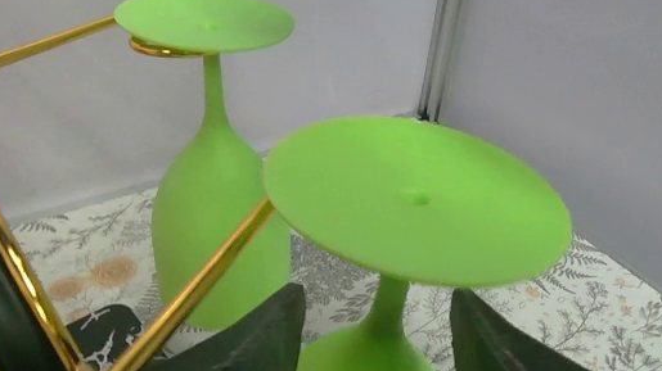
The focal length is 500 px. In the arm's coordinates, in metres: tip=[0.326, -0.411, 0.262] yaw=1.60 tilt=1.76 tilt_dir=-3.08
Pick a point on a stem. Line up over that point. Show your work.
Stem: pixel (384, 320)
Going straight down, the gripper lands at: (371, 299)
Offset right in the image ~ 0.005 m
Offset up in the image ~ -0.004 m
Image right, in the arm's axes = (cos(yaw), sin(yaw)) = (cos(1.60), sin(1.60)) = (-0.029, 1.000)
Image up, in the arm's axes = (-sin(yaw), cos(yaw)) = (-1.000, -0.029)
Move = offset right * image right + offset up * image up = 0.005 * (-0.029, 1.000) + (-0.004) * (-1.000, -0.029) = (0.004, 0.005) m
Goal = tip + move = (0.326, -0.411) + (0.004, 0.005) = (0.330, -0.406) m
Distance to move = sqrt(0.004**2 + 0.005**2) = 0.006 m
Lined up before moving (within 0.02 m)? 0.006 < 0.02, so yes
